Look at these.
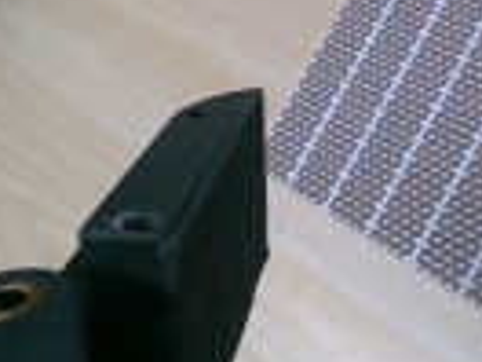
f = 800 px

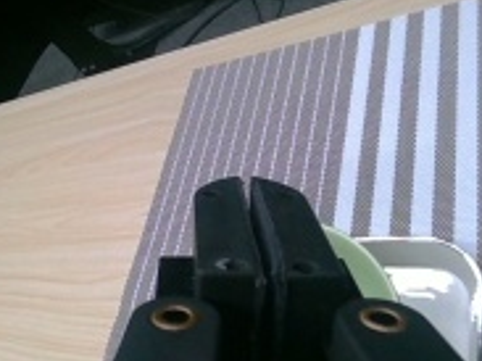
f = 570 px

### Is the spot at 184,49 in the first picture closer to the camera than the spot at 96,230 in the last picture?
Yes

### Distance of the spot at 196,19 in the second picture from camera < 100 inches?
Yes

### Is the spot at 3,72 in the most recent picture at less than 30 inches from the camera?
No

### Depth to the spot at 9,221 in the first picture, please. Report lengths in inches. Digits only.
9.7

